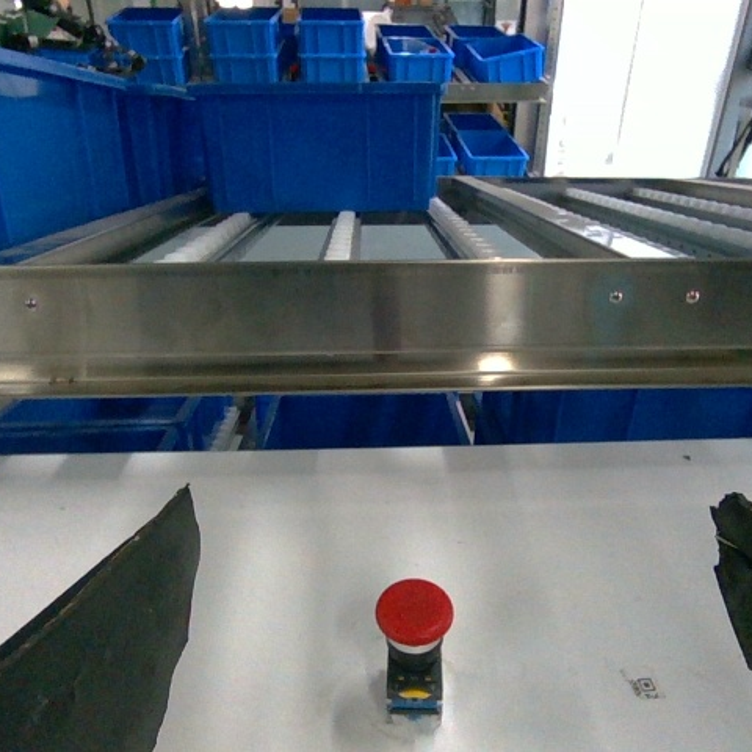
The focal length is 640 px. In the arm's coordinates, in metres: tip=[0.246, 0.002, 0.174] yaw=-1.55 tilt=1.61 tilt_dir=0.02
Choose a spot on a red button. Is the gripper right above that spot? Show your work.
Red button: at (414, 643)
Going straight down, the gripper lands: below the picture
Gap right in the picture ≈ 0.001 m
Gap up in the picture ≈ 0.124 m
Picture right, in the arm's axes = (cos(yaw), sin(yaw)) = (cos(-1.55), sin(-1.55)) = (0.021, -1.000)
Picture up, in the arm's axes = (-sin(yaw), cos(yaw)) = (1.000, 0.021)
Move = gap right · picture right + gap up · picture up = 0.001 · (0.021, -1.000) + 0.124 · (1.000, 0.021) = (0.124, 0.002) m
Goal = tip + move = (0.246, 0.002) + (0.124, 0.002) = (0.370, 0.004) m
Distance to move = √(0.124² + 0.002²) = 0.124 m
Lined up (within 0.02 m)? 0.124 ≥ 0.02, so no
